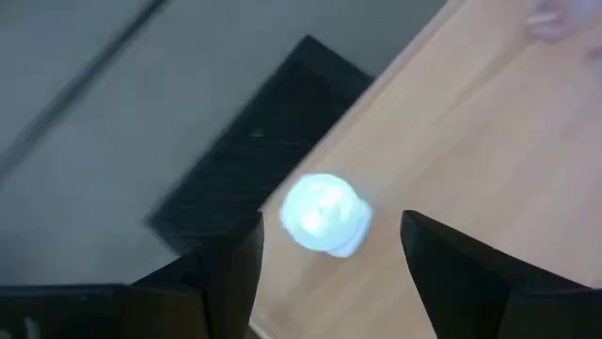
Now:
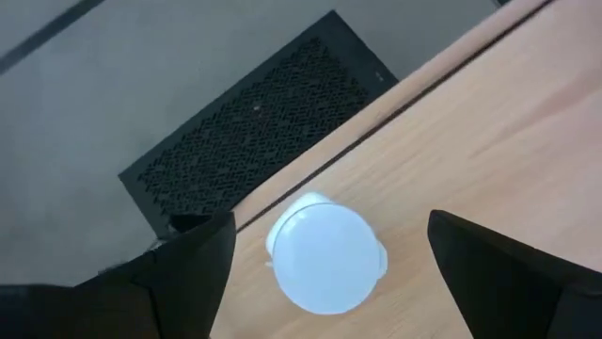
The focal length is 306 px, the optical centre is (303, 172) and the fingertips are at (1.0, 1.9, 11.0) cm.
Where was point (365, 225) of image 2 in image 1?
[350, 188]
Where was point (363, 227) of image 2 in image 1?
[349, 188]
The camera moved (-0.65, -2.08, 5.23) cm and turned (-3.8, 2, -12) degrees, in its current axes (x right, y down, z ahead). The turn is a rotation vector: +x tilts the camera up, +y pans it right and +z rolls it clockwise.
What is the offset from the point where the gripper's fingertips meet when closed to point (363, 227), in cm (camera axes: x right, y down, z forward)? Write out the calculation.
In image 1: (349, 188)
Lens distortion: small
Corrected for the turn = (349, 188) rotated by (3.8, -2, 12) degrees = (336, 176)
Parallax in y = 176 - 227 = -51 px
Pixels from centre = 176 - 172 = 4 px
Depth = (focal length · move down - pixels from centre · move ahead) / parallax = (306 · (-2.08) - 4 · 5.23) / (-51) = (-636.48 - 20.92) / (-51) = -657.4 / (-51) = 12.9 cm
Right of the camera = (x - centre x) · depth / focal length = (363 - 303) · 12.9 / 306 = 2.5 cm
Down from the camera = (y - centre y) · depth / focal length = (227 - 172) · 12.9 / 306 = 2.3 cm
From the fingertips = (right, down, depth) - fingertips = (2.5, 2.3, 12.9) - (1.0, 1.9, 11.0) = (1.5, 0.4, 1.9) cm
Would closing now pinch that exact spot? no
